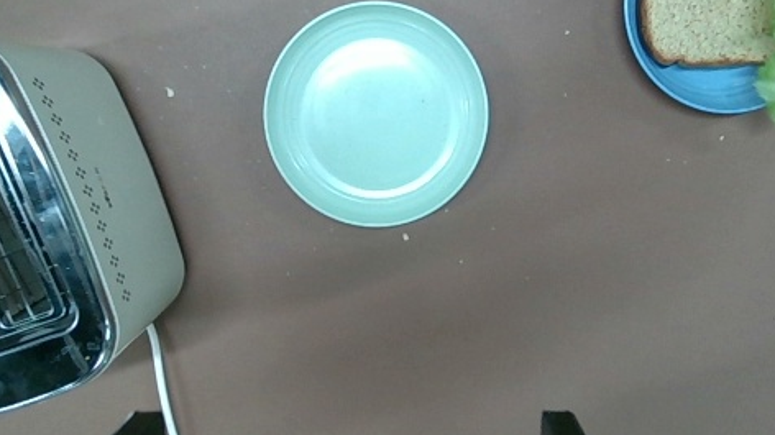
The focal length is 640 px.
[request] Does a rightward nudge carry the toaster toward the centre or away from the centre of the image?
[reply] Toward the centre.
[request] Suppose the toaster gets bumped leftward in the photo. Does that move it toward the centre?
[reply] No.
